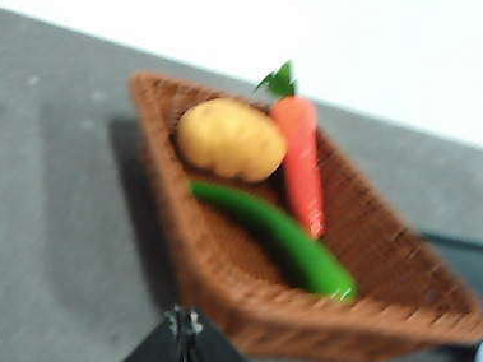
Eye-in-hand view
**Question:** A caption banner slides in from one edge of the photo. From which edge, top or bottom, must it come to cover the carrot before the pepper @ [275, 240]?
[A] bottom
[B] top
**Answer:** B

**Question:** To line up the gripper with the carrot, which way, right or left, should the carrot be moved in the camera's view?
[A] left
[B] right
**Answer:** A

